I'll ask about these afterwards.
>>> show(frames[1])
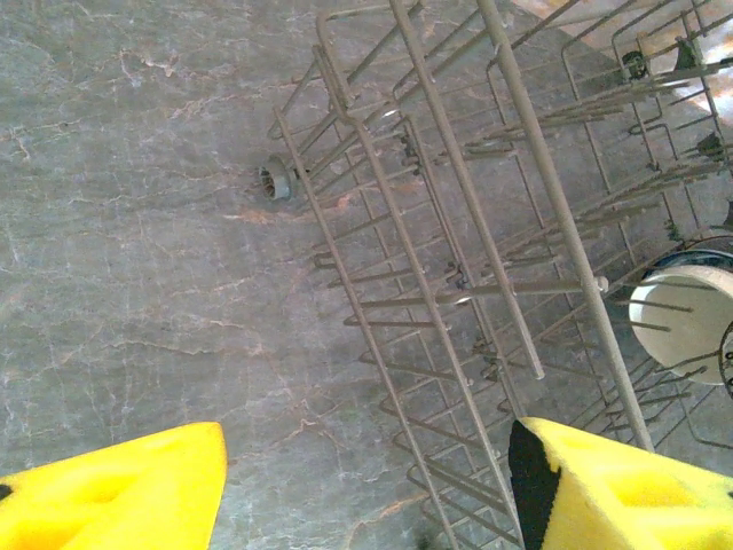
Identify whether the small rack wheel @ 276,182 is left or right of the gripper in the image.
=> Left
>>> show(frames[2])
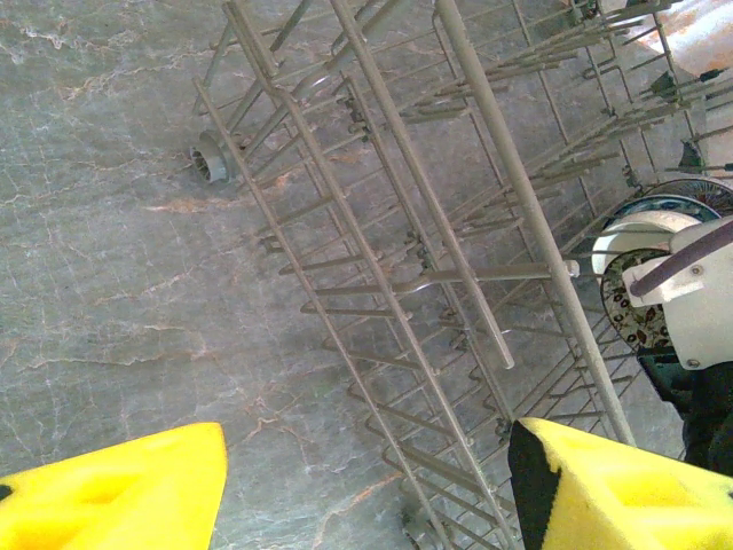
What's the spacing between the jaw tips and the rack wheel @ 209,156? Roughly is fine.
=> 24 centimeters
